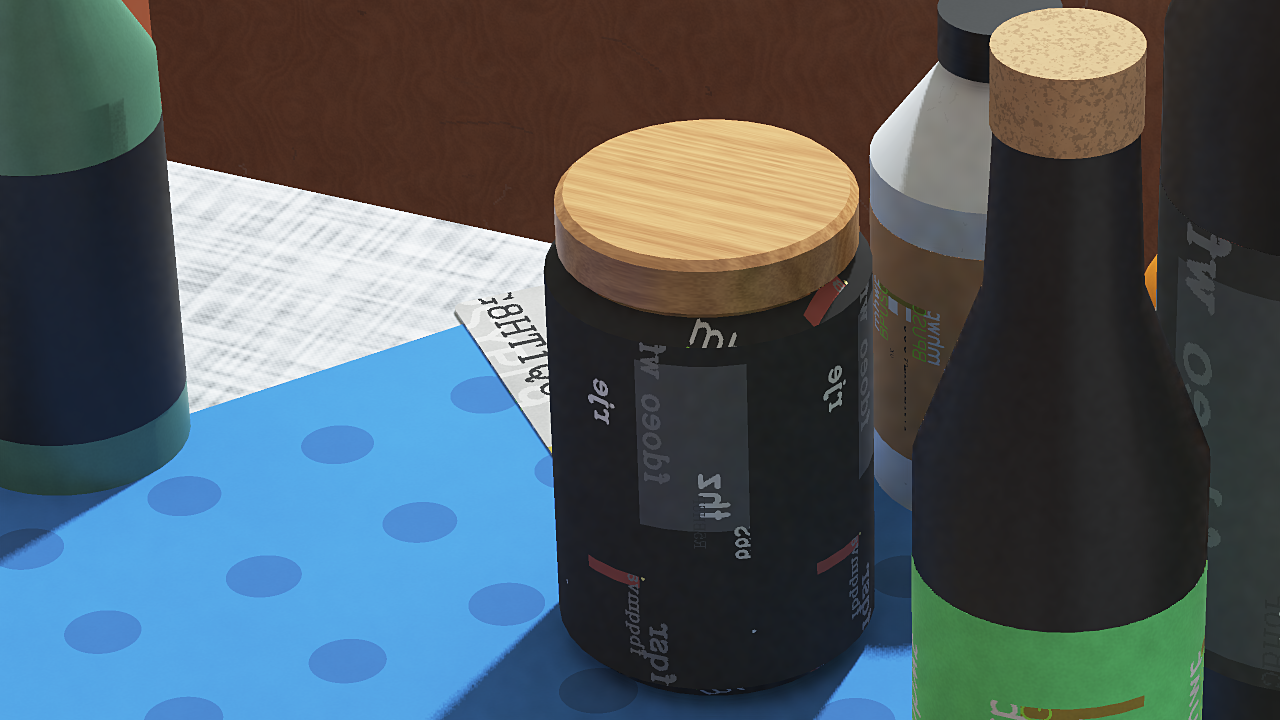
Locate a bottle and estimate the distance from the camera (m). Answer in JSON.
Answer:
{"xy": [1061, 420], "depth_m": 0.948}

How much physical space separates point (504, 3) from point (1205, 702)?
1.565 ft

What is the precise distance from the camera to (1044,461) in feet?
3.116

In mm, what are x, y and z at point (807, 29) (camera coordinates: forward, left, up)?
(1447, -50, 99)

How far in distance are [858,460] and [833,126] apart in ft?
1.124

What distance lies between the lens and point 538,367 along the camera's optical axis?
50.28 inches

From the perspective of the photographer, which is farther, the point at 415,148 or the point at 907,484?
the point at 415,148

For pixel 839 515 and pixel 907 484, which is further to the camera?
pixel 907 484

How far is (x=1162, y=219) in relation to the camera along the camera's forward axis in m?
1.049

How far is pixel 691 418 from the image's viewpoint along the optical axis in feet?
3.613

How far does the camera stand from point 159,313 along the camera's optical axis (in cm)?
122.3

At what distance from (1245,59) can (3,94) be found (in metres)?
0.328

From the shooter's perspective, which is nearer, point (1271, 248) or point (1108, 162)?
point (1108, 162)

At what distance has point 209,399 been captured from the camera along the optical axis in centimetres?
127.1

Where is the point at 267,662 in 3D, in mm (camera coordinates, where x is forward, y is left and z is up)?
(1165, 89, -73)

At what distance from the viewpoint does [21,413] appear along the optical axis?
1220mm

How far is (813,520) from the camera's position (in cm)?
112.4

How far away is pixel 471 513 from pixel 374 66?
1.107 feet
